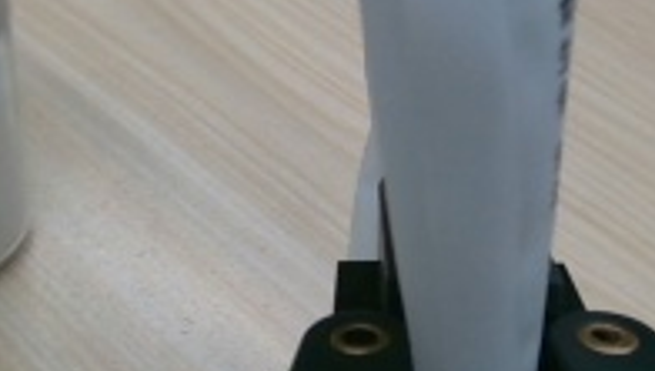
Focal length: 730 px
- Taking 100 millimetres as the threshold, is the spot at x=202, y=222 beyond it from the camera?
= Yes.
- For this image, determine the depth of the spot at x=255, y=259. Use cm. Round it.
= 20
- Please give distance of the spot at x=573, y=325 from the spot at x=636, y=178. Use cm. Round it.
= 21
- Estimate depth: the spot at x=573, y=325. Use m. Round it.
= 0.07
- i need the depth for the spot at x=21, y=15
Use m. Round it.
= 0.25
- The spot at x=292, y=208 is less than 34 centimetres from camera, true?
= Yes.
